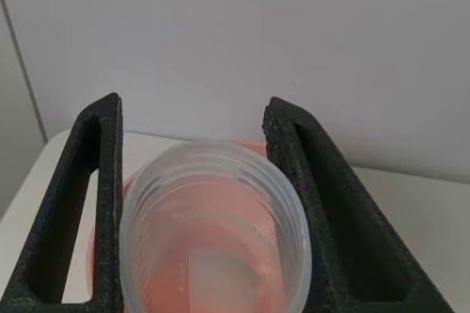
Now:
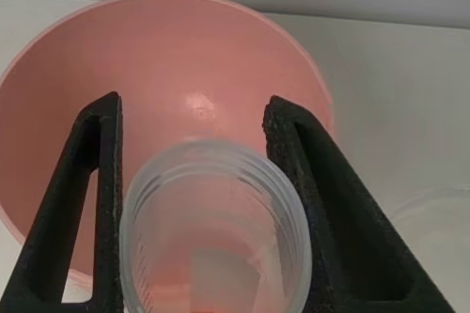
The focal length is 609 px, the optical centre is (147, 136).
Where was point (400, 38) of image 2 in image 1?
[460, 196]
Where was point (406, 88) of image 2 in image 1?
[465, 243]
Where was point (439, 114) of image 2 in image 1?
out of view
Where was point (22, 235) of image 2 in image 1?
out of view
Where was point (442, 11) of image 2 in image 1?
out of view
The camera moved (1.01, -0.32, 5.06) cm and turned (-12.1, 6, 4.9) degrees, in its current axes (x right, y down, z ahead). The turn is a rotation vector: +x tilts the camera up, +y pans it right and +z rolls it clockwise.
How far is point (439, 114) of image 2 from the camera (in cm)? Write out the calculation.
Match in image 1: out of view, so can't triangulate
Estimated depth ≈ 33.4 cm
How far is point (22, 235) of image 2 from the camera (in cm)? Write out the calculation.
Match in image 1: out of view, so can't triangulate
Estimated depth ≈ 23.5 cm
